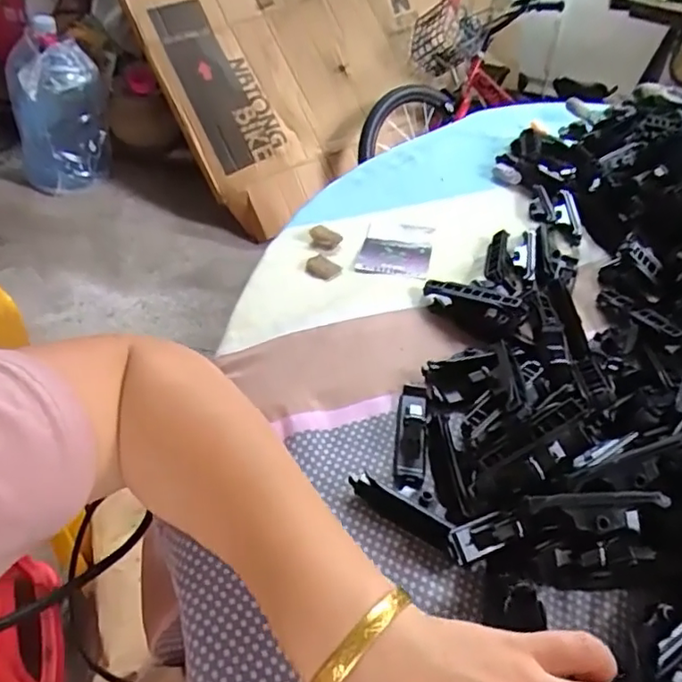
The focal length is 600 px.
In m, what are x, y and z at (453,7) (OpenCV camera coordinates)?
(0.372, -1.098, 1.976)

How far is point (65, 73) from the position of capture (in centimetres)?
211.5

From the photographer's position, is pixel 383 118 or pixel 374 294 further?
pixel 383 118

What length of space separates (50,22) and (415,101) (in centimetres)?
135.5

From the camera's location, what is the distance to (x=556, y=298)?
48.7 cm

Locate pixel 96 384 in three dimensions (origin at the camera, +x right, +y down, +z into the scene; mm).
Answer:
(-129, 23, 318)

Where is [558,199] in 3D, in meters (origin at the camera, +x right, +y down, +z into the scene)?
(0.221, -0.144, 0.611)

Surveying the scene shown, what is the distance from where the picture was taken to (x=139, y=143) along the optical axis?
8.643ft

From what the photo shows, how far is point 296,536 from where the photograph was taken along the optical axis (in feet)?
0.893

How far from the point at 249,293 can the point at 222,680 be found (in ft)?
0.963

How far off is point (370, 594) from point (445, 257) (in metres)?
0.348

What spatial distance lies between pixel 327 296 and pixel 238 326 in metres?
0.075

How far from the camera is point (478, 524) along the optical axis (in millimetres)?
319

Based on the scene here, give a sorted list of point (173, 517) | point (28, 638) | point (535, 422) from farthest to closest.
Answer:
1. point (28, 638)
2. point (535, 422)
3. point (173, 517)

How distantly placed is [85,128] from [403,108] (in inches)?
43.87

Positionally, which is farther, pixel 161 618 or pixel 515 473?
pixel 161 618

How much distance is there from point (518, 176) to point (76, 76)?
79.39 inches

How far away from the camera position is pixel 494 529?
31.2cm

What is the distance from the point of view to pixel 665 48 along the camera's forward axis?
208.1 cm

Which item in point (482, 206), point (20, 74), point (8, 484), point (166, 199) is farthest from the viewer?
point (166, 199)

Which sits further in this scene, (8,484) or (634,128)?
(634,128)

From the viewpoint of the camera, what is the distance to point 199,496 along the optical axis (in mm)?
298

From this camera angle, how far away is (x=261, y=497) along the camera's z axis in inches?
11.26
